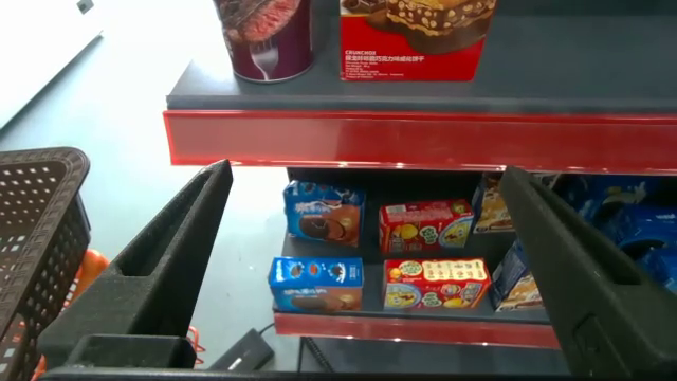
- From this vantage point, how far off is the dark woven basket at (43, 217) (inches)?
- Maybe 10.6 in.
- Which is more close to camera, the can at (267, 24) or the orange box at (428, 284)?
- The can, I think.
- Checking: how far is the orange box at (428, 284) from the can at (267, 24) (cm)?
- roughly 40.2 cm
